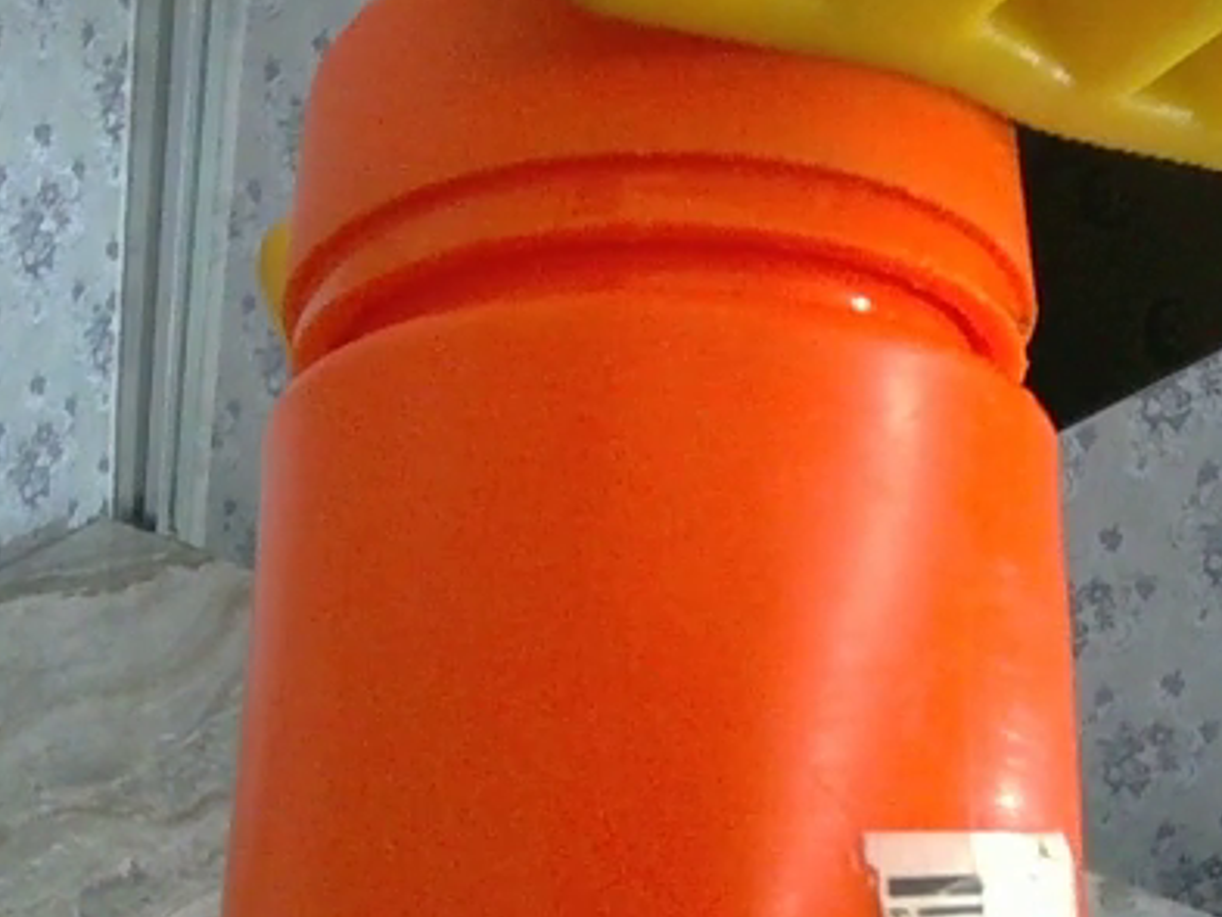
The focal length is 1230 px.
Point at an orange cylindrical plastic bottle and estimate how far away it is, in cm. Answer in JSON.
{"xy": [660, 582], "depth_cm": 5.7}
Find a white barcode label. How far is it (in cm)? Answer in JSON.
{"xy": [977, 909], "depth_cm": 5.9}
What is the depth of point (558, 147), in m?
0.063
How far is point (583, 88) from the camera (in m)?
0.064
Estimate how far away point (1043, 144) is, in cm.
12.6
